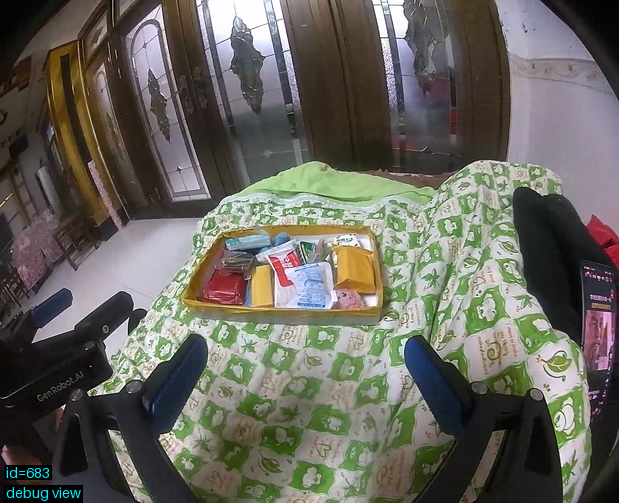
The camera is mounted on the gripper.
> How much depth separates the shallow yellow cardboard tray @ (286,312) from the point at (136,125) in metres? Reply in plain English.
Depth difference is 1.005 m.
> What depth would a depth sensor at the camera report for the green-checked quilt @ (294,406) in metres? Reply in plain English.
Depth: 0.239 m.
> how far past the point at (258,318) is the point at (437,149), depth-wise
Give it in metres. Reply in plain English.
The gap is 0.559 m.
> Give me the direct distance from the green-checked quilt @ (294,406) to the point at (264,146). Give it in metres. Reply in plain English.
That's roughly 1.296 m.
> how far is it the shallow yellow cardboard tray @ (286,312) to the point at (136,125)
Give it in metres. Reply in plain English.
~2.084 m
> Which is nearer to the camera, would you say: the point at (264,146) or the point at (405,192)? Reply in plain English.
It's the point at (405,192).
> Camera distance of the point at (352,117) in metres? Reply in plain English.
Close to 0.927 m.
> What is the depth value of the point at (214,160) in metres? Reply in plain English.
Looks like 1.358 m.
